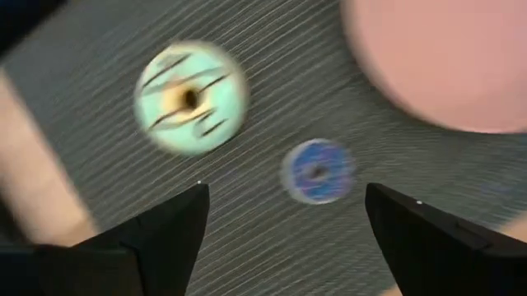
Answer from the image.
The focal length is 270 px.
Query: How far must the jaws travel forward to reach the level of the small blue donut @ <317, 171>? No need to be exact. Tell me briefly.
Result: Approximately 9 centimeters.
Query: Compared with the jaws, is the small blue donut @ <317, 171> on the left or the right? Answer in a sentence.
Result: I'm going with right.
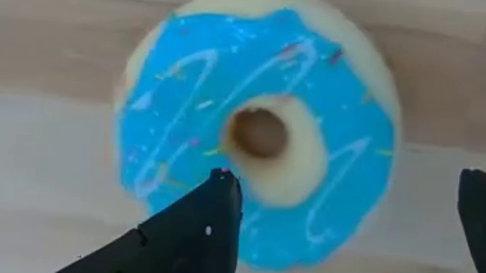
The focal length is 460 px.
Query: How far must the jaws travel forward to reach the level of the blue-iced donut @ <261, 145>? No need to be exact. Tell me briefly.
Result: Approximately 3 centimeters.
Query: Compared with the jaws, is the blue-iced donut @ <261, 145> on the left or the right? Answer in a sentence.
Result: I'm going with left.
